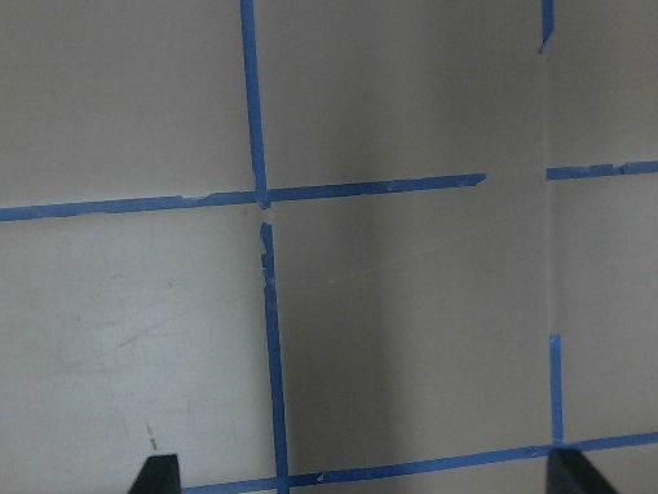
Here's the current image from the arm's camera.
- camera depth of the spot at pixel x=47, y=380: 47.2 cm
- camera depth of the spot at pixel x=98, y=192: 46.6 cm
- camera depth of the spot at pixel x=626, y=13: 50.6 cm
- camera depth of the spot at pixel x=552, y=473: 14.2 cm
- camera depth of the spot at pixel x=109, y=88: 46.1 cm
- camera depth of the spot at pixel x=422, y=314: 50.5 cm
